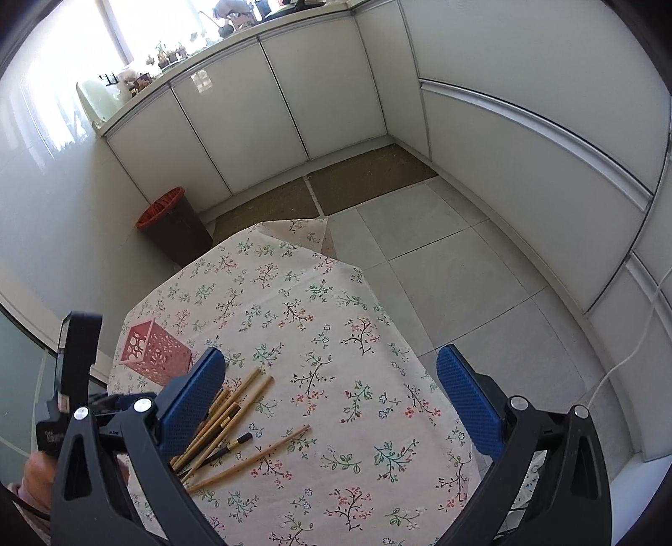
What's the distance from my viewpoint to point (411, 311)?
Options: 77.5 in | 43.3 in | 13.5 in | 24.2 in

24.2 in

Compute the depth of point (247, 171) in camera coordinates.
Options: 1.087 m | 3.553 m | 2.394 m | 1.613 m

1.087 m

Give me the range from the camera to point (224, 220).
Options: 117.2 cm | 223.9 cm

117.2 cm

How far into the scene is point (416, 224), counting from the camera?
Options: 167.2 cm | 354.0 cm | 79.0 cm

79.0 cm

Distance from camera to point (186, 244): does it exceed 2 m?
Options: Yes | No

No

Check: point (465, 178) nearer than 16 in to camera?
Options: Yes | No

No

